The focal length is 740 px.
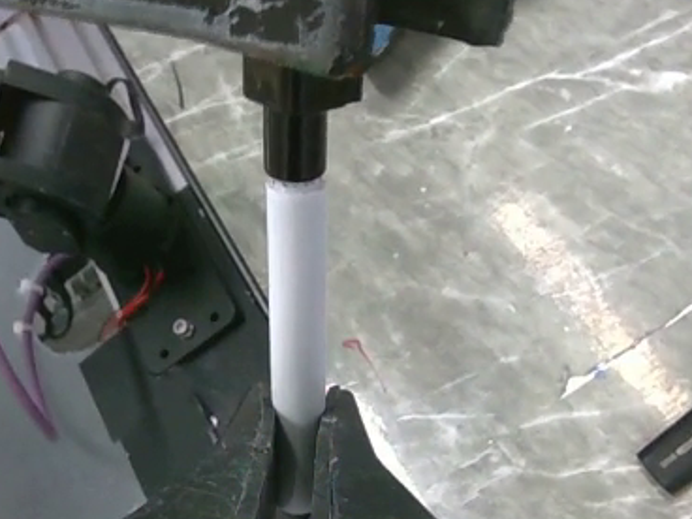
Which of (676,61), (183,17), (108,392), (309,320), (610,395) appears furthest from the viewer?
(108,392)

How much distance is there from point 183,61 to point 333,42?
1.720ft

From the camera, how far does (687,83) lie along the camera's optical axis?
16.56 inches

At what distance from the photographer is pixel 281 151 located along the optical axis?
101 millimetres

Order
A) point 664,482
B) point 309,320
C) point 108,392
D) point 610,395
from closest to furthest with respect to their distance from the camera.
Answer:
point 309,320, point 664,482, point 610,395, point 108,392

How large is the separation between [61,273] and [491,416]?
32.2 centimetres

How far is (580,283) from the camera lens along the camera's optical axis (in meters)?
0.40

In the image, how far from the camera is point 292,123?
9.9cm

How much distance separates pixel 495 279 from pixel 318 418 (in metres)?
0.30

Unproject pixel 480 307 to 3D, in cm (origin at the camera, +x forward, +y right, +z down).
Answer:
(41.1, 7.4, 2.7)

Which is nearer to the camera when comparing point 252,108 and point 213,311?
point 213,311

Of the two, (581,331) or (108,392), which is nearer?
(581,331)

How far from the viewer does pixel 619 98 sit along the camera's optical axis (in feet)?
1.42

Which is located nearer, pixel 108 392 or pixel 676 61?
pixel 676 61

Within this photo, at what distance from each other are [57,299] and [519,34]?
0.36 meters

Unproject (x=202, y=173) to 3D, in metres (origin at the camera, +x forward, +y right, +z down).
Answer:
(0.520, -0.101, -0.059)

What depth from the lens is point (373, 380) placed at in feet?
1.36

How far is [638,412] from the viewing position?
0.36 meters

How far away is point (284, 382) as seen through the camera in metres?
0.12

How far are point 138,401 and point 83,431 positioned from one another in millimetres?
45

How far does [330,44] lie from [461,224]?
14.32 inches

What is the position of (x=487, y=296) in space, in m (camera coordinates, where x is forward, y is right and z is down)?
(0.412, 0.079, 0.021)

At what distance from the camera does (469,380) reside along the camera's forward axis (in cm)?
39.7
